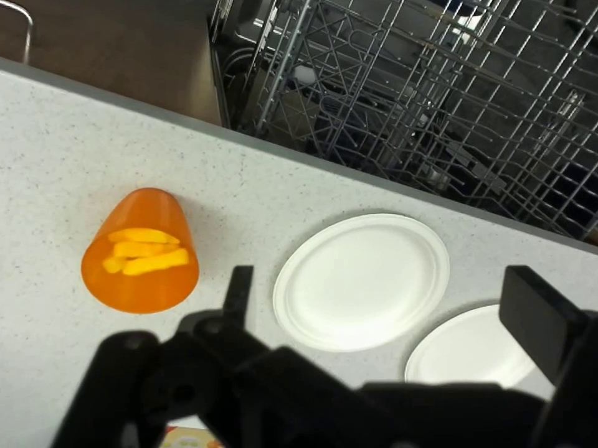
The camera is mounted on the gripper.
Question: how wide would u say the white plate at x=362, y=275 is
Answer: 182 mm.

